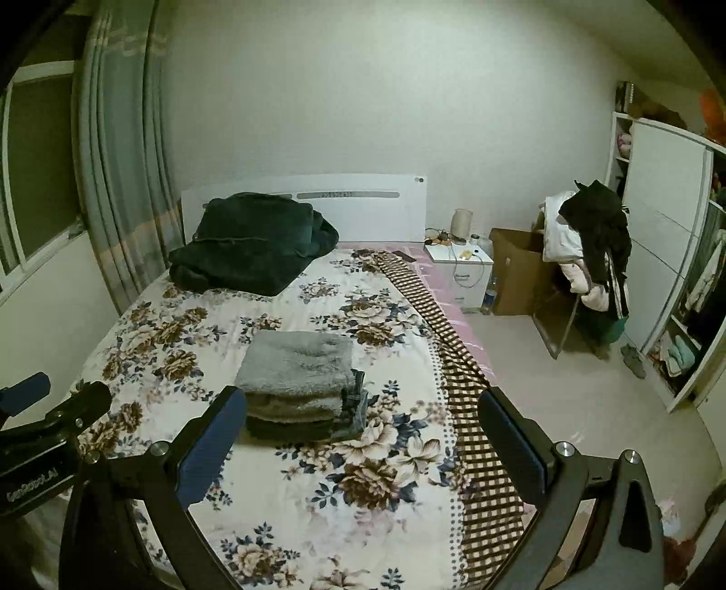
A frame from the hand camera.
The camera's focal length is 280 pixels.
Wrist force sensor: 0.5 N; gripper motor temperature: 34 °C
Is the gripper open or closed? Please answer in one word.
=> Open
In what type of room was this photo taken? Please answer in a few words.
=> A bedroom
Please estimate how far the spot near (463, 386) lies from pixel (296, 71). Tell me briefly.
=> From the spot near (463, 386) to pixel (296, 71) it is 2.20 m.
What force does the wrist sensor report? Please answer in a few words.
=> 0.5 N
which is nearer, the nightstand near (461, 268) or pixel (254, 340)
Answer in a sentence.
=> Measured from the camera, the closer of the nightstand near (461, 268) and pixel (254, 340) is pixel (254, 340).
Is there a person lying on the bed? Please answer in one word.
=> No
